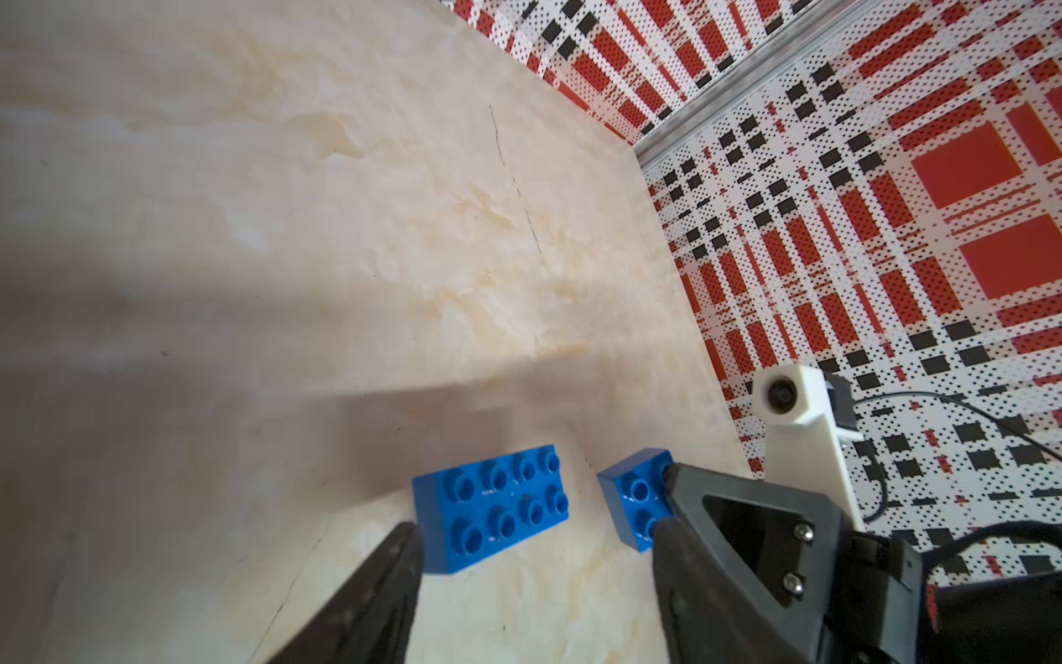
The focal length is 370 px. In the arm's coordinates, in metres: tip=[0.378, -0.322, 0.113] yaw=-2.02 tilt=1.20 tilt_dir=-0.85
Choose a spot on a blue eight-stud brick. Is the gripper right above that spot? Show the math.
Blue eight-stud brick: at (493, 506)
Going straight down, the gripper lands at: (430, 549)
Gap right in the picture ≈ 0.023 m
Gap up in the picture ≈ 0.014 m
Picture right, in the arm's axes = (cos(yaw), sin(yaw)) = (cos(-2.02), sin(-2.02)) = (-0.434, -0.901)
Picture up, in the arm's axes = (-sin(yaw), cos(yaw)) = (0.901, -0.434)
Move = gap right · picture right + gap up · picture up = 0.023 · (-0.434, -0.901) + 0.014 · (0.901, -0.434) = (0.003, -0.027) m
Target = tip + move = (0.378, -0.322) + (0.003, -0.027) = (0.381, -0.349) m
Length of the move = √(0.003² + (-0.027)²) = 0.027 m
Lined up (within 0.02 m)? 0.027 ≥ 0.02, so no
